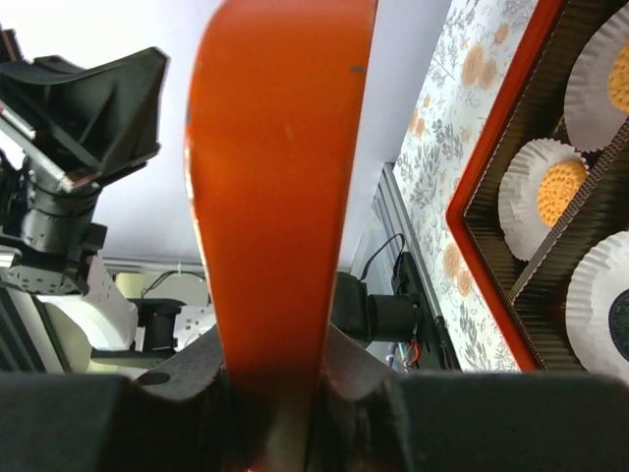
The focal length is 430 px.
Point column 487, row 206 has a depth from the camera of 39 cm.
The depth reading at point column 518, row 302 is 32 cm.
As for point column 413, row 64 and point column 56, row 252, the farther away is point column 413, row 64.
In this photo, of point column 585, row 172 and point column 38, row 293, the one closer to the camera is point column 585, row 172.
